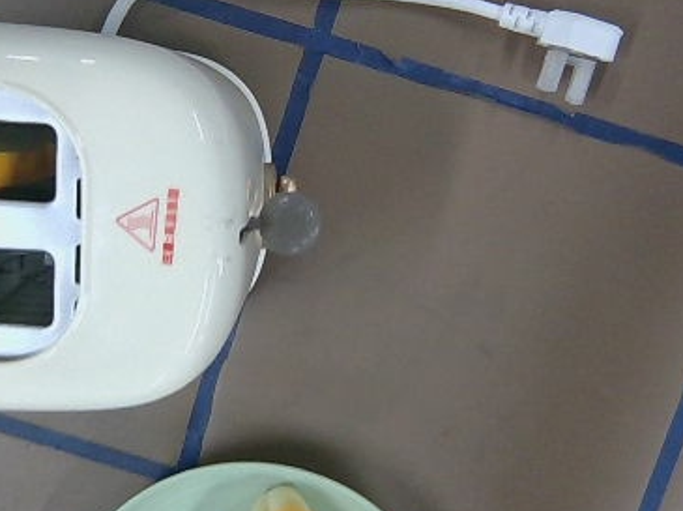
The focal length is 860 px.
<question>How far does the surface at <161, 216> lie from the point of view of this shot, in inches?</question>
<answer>10.7 inches.</answer>
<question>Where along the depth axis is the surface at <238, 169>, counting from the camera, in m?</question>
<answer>0.291 metres.</answer>
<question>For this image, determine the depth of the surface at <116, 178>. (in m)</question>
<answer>0.271 metres.</answer>
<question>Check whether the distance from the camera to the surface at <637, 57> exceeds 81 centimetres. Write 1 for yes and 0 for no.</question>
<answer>0</answer>
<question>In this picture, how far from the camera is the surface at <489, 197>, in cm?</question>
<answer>43.8 centimetres.</answer>
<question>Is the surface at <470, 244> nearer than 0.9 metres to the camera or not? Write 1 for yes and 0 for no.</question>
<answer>1</answer>
